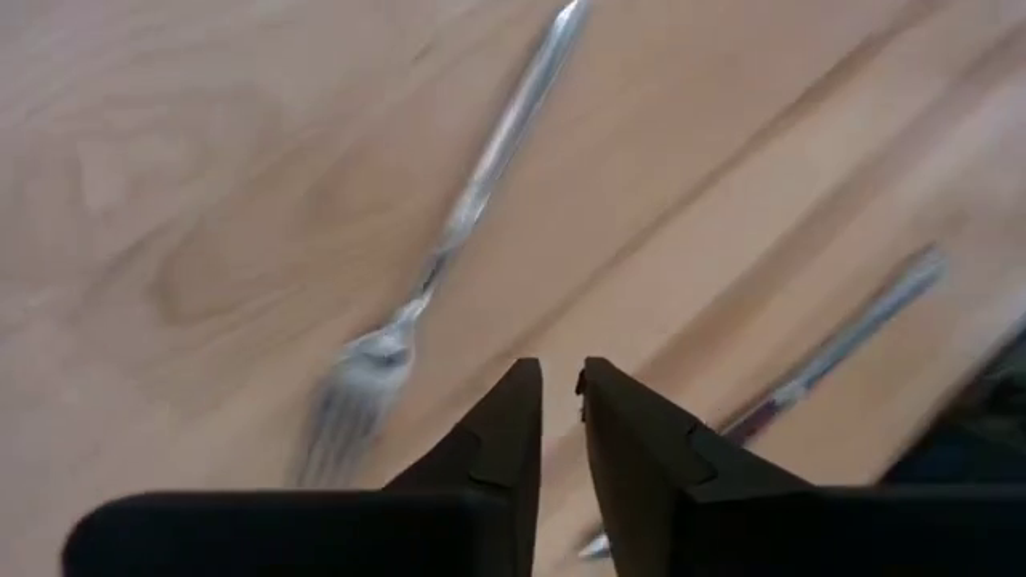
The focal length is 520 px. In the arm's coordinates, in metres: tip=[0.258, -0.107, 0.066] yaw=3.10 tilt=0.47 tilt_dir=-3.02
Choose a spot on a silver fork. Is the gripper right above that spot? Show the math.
Silver fork: pixel (430, 278)
Going straight down, the gripper lands at: (452, 300)
Gap right in the picture ≈ -0.007 m
Gap up in the picture ≈ 0.009 m
Picture right, in the arm's axes = (cos(yaw), sin(yaw)) = (cos(3.10), sin(3.10)) = (-0.999, 0.042)
Picture up, in the arm's axes = (-sin(yaw), cos(yaw)) = (-0.042, -0.999)
Move = gap right × picture right + gap up × picture up = -0.007 × (-0.999, 0.042) + 0.009 × (-0.042, -0.999) = (0.007, -0.009) m
Target = tip + move = (0.258, -0.107) + (0.007, -0.009) = (0.265, -0.116) m
Distance to move = √(0.007² + (-0.009)²) = 0.011 m
Lined up (within 0.02 m)? 0.011 < 0.02, so yes
